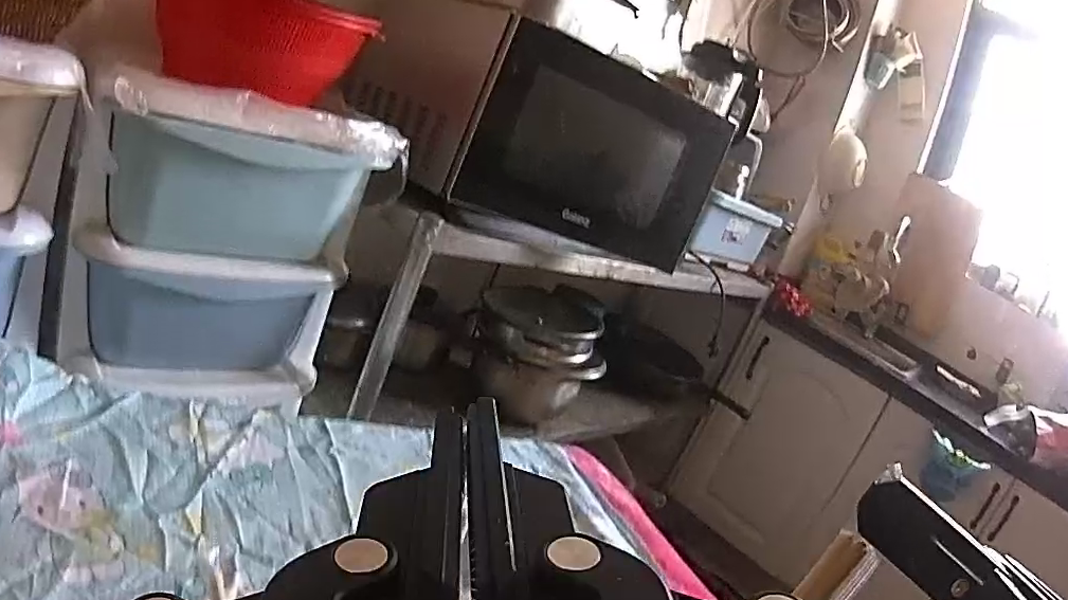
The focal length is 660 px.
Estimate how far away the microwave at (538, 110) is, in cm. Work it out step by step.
Physical size ≈ 25.4 cm
Endpoints: (493, 215), (571, 36)
Apparent size = √((571 − 493)² + (215 − 36)²) = 195 px
Distance from the camera = focal length × physical size ÷ apparent size = 660 × 25.4 ÷ 195 = 86.0 cm
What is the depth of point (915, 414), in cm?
125.9
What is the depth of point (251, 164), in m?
0.633
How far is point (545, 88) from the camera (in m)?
0.800
